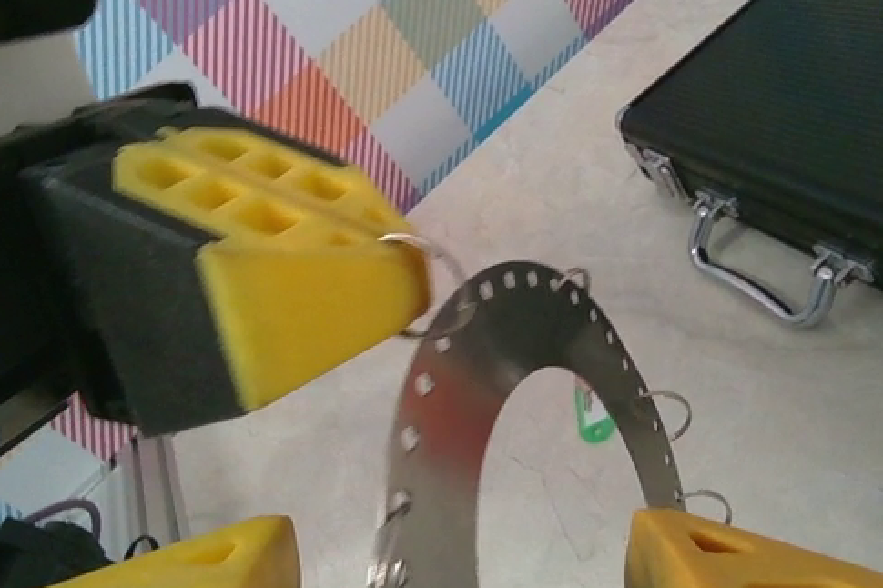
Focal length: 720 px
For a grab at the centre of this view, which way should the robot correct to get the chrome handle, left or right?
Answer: Right.
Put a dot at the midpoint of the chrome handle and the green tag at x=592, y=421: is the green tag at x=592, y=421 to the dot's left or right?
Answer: Left.
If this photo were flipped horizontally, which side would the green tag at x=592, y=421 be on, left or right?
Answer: Left.
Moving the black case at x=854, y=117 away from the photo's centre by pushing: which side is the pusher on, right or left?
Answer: Left.
